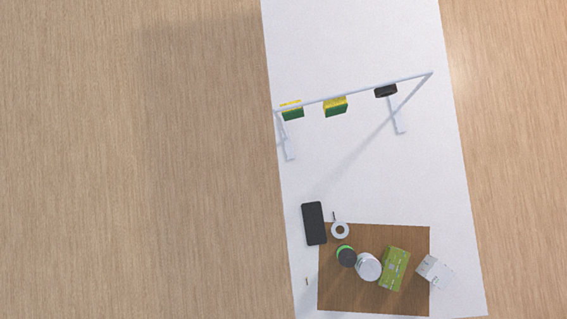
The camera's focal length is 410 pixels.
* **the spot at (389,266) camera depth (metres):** 1.36
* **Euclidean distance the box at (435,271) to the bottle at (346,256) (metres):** 0.29
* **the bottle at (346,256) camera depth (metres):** 1.26
